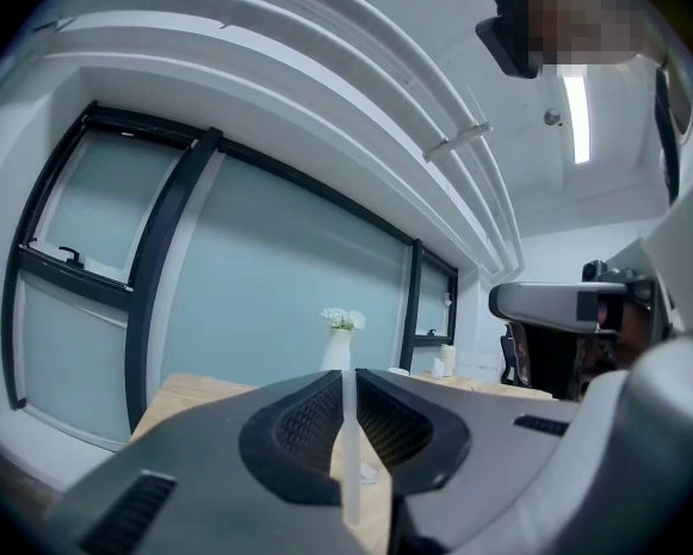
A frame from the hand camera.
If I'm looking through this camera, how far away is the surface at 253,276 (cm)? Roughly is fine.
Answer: 83 centimeters
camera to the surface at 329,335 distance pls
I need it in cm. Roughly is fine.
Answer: 51 centimeters
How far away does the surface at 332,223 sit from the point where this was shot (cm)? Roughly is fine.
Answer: 113 centimeters
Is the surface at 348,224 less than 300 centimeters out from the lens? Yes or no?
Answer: Yes
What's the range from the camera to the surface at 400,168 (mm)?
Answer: 1046 millimeters
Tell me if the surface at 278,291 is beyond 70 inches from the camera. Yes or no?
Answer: No
